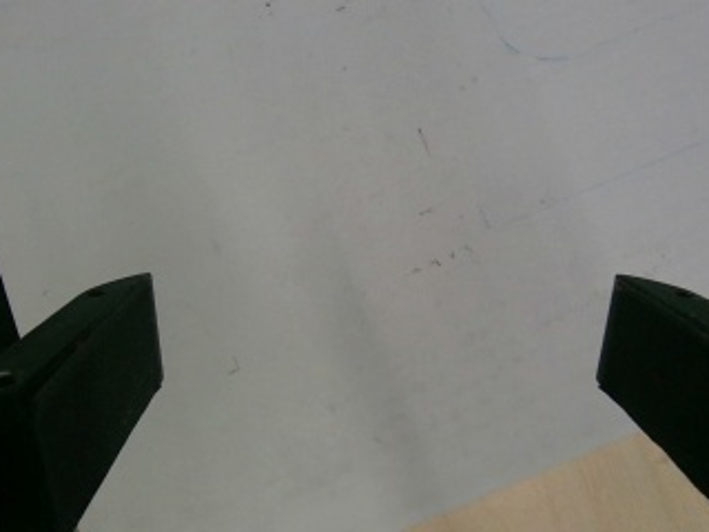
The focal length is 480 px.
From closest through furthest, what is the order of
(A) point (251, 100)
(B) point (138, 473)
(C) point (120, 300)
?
1. (C) point (120, 300)
2. (B) point (138, 473)
3. (A) point (251, 100)

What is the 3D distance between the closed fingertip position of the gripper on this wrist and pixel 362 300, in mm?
139

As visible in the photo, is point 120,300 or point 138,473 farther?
point 138,473

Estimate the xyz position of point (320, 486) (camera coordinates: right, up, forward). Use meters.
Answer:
(-0.017, -0.110, 0.239)

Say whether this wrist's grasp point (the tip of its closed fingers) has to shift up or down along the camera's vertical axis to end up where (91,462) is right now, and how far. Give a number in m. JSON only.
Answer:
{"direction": "down", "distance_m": 0.022}

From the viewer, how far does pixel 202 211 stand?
254 millimetres

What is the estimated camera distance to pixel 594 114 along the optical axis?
0.268 metres

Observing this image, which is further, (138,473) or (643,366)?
(138,473)

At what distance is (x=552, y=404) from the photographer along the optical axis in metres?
0.247

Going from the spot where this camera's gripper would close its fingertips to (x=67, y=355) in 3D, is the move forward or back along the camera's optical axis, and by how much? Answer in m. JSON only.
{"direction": "back", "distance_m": 0.047}

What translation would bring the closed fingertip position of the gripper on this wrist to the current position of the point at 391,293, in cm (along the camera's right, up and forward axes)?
(1.5, -0.8, 13.9)

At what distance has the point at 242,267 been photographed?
0.251 metres

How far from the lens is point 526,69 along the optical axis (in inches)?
10.61

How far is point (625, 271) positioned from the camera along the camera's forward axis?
25.7 cm

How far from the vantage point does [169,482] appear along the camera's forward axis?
0.236 meters

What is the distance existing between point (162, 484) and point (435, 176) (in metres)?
0.212

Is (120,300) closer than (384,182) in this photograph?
Yes

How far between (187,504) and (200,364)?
0.069 m

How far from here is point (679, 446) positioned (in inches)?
3.16

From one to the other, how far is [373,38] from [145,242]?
168 mm

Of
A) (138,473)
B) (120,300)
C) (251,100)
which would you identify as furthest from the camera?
(251,100)

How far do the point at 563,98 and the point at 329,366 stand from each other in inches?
7.61

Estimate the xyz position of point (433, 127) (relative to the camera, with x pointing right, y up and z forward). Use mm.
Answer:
(42, 75, 264)

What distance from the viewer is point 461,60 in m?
0.269

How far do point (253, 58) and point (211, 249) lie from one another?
0.359 ft

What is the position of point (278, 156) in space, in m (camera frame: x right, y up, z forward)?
(-0.042, 0.059, 0.259)

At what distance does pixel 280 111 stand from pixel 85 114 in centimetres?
10.8
